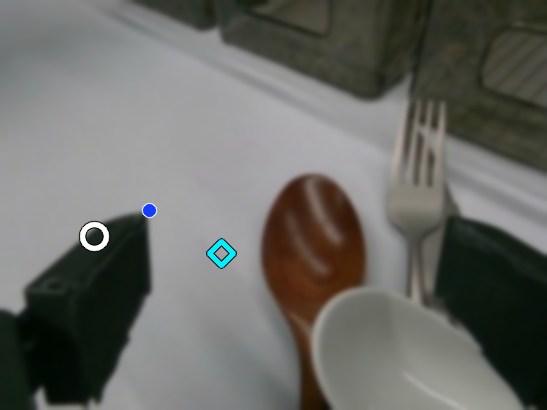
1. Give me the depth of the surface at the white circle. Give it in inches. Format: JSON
{"value_in": 3.0}
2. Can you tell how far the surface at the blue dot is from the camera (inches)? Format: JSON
{"value_in": 7.2}
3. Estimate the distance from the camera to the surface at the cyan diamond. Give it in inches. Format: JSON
{"value_in": 6.4}
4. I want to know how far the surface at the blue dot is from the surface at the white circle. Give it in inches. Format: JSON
{"value_in": 4.3}
